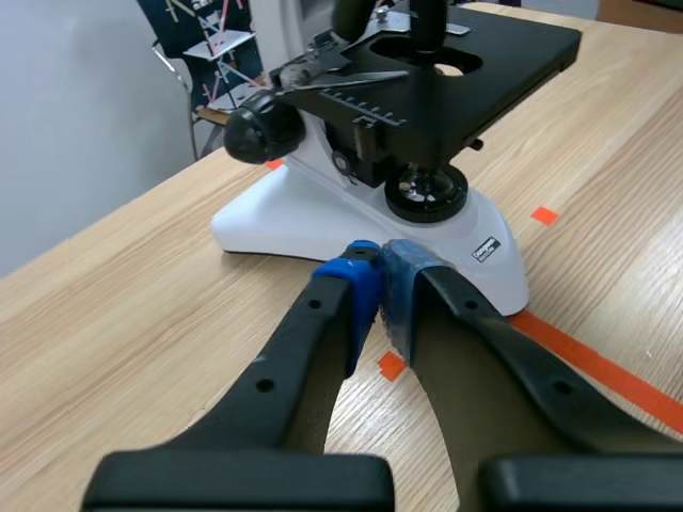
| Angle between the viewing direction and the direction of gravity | 43° |
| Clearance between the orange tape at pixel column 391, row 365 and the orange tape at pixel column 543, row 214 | 196 millimetres |
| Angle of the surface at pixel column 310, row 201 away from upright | 70° |
